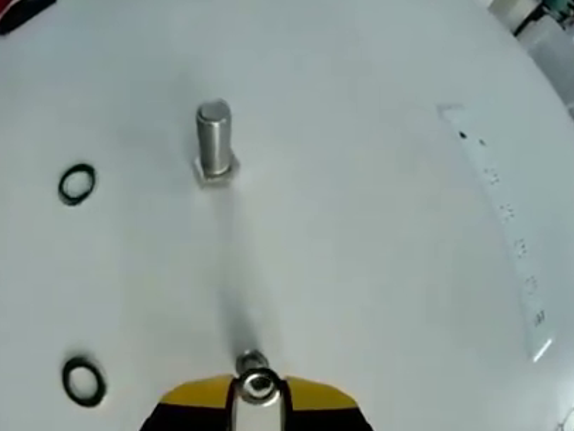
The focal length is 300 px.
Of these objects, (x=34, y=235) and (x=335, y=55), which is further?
(x=335, y=55)

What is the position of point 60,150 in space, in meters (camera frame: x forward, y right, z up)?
(0.191, -0.182, 0.060)

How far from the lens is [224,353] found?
16.6cm

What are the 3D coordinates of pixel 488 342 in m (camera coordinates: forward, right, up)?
(0.206, 0.185, -0.104)

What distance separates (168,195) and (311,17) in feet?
0.91

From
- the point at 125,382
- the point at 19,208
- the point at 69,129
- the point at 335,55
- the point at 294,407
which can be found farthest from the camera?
the point at 335,55

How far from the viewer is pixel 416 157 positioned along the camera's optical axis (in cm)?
25.2

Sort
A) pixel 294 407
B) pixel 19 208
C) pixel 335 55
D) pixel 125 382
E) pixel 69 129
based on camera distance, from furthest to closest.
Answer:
pixel 335 55, pixel 69 129, pixel 19 208, pixel 125 382, pixel 294 407

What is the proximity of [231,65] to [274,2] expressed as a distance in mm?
150

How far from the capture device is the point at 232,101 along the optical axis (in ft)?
0.77

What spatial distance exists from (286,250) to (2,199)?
239 millimetres

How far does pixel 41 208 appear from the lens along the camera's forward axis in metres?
0.17

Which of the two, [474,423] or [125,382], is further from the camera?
[474,423]

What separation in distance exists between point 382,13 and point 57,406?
567 millimetres

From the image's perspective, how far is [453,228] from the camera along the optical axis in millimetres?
235

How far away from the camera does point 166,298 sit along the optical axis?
0.17 meters

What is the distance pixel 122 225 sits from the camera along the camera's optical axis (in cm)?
18.1

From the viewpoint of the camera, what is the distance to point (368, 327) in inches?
7.49

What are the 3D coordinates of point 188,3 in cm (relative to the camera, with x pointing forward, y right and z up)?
(28.4, -10.6, 26.3)

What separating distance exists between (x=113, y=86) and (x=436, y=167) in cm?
30.1

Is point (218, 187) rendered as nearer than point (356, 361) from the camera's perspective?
No

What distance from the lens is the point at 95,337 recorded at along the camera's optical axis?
15.1 cm

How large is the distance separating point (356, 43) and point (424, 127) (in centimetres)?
12.7
